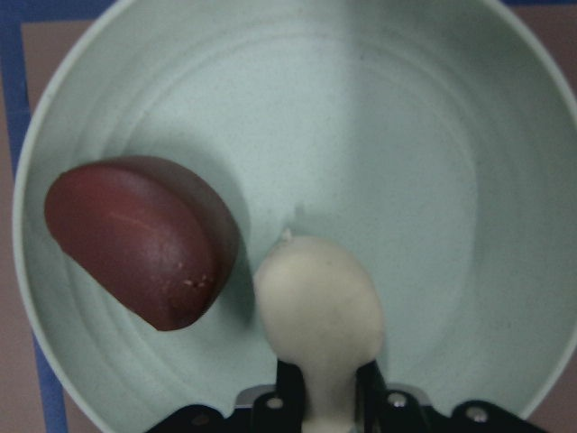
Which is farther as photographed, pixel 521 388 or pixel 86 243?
pixel 521 388

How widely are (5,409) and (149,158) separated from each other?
13.6 cm

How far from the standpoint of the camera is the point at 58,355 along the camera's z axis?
0.493 feet

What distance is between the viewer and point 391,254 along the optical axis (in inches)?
6.45

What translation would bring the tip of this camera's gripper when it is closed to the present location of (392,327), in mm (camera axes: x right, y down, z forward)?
(29, -13, 8)

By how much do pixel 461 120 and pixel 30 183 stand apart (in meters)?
0.154

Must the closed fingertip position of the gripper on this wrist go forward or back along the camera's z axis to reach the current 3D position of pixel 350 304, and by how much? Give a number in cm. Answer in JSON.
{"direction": "back", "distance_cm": 2.2}

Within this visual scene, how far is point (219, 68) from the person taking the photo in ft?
0.499

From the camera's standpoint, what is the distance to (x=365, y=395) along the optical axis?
0.400 feet

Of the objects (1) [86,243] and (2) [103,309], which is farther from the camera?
(2) [103,309]

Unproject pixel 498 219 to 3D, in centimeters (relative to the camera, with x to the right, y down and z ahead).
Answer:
(7.8, 0.1, 15.8)

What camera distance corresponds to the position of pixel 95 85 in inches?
5.54

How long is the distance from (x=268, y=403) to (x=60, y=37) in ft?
0.491

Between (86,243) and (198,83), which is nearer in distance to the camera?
(86,243)

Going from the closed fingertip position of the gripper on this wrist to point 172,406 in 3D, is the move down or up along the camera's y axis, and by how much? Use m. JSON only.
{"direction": "down", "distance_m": 0.019}

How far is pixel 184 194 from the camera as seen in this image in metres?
0.134

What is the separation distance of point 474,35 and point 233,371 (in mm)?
154

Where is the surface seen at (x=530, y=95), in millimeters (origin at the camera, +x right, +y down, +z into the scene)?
(79, -40, 137)

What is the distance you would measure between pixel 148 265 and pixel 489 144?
0.126 metres

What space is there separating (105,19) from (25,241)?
8.0 centimetres

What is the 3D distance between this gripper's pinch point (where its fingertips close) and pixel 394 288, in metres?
0.042

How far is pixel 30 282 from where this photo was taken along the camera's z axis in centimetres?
14.6

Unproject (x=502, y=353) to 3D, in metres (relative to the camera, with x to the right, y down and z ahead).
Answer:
(0.080, 0.052, 0.159)

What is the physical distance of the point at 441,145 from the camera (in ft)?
0.512

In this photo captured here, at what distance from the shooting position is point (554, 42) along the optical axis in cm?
15.3
